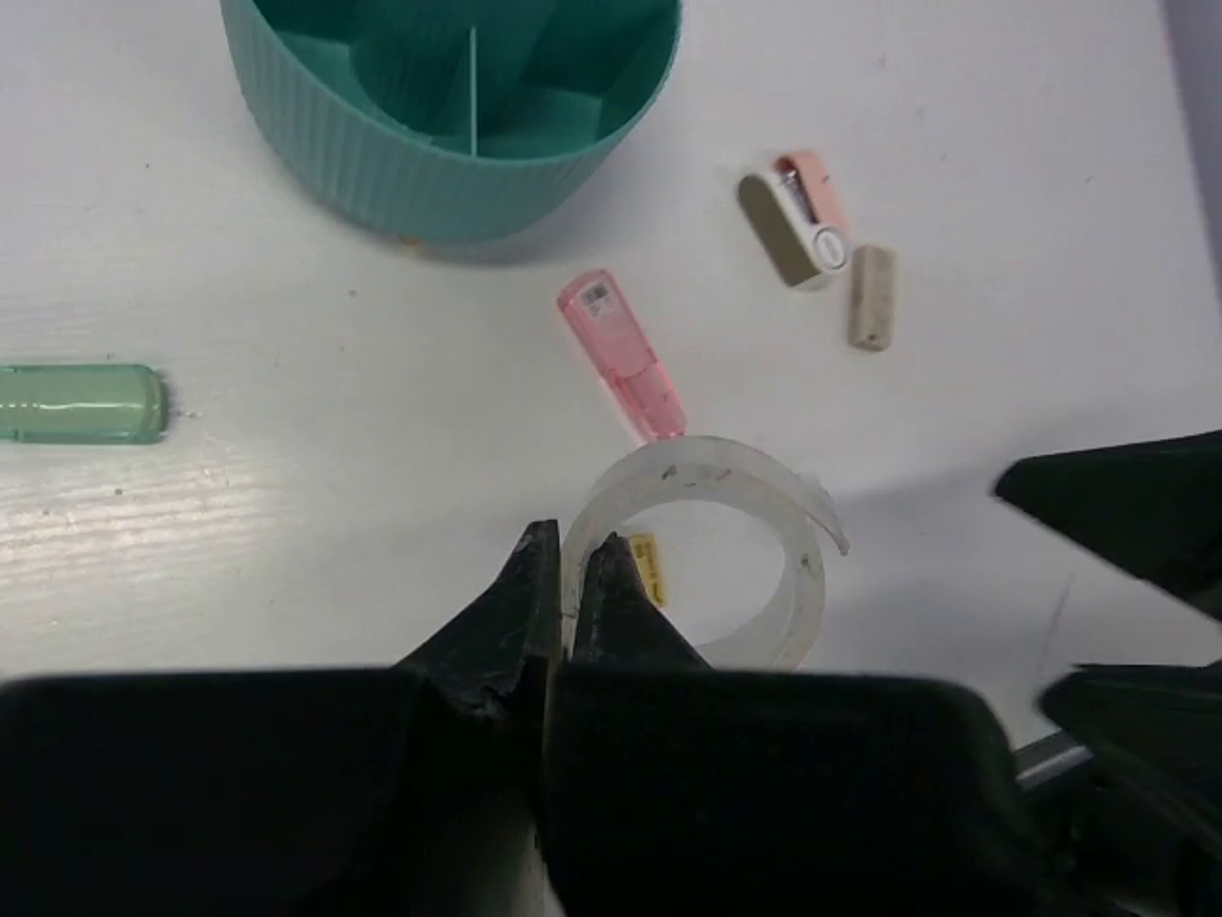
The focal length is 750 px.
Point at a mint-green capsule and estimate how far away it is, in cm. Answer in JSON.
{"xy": [86, 405], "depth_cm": 24.8}
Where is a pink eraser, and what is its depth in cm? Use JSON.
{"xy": [596, 306], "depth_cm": 32.5}
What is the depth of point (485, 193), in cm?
24.7
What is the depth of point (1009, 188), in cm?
46.0
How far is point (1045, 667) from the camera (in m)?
0.433
